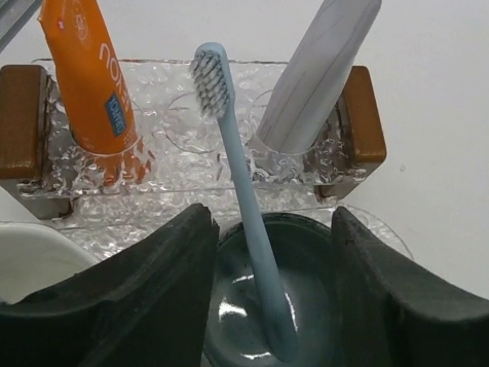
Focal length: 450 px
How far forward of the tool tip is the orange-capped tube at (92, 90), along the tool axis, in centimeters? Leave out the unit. 5.2
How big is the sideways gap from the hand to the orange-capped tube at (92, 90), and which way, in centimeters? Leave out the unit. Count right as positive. -7.3
